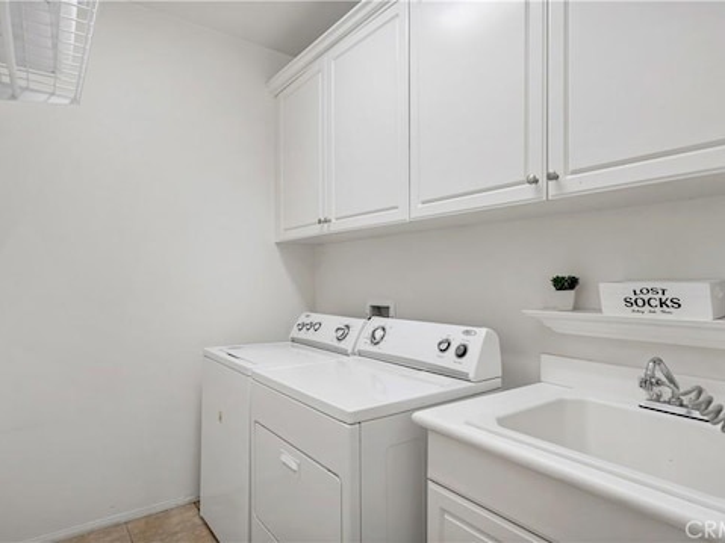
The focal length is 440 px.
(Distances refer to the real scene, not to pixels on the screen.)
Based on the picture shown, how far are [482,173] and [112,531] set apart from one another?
231 centimetres

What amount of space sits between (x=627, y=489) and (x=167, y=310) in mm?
2165

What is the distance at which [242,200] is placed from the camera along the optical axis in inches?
99.5

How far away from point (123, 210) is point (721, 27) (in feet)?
7.70

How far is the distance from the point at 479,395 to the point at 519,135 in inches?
32.2

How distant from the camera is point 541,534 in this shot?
851 millimetres

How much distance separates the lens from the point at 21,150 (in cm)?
199

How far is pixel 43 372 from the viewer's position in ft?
6.69

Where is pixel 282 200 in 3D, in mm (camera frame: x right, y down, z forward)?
(-457, -412, 2547)

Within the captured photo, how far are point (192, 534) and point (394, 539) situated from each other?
132 centimetres

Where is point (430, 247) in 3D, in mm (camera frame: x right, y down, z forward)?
(316, -111, 1975)

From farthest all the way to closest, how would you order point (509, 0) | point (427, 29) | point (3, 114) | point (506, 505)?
point (3, 114) > point (427, 29) > point (509, 0) > point (506, 505)

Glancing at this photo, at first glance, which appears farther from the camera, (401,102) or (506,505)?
(401,102)

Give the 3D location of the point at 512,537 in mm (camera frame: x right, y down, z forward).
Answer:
(319, 564, 906)

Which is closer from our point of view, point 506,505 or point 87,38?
point 506,505

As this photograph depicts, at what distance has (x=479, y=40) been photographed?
132 centimetres

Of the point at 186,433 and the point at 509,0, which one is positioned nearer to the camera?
the point at 509,0

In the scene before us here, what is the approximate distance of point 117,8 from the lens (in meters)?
2.18

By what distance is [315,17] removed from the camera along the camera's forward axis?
228cm

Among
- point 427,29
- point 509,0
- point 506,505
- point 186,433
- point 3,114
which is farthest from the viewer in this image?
point 186,433

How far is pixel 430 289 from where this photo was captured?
77.6 inches

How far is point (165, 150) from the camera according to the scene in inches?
90.7

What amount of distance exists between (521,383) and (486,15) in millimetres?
1240
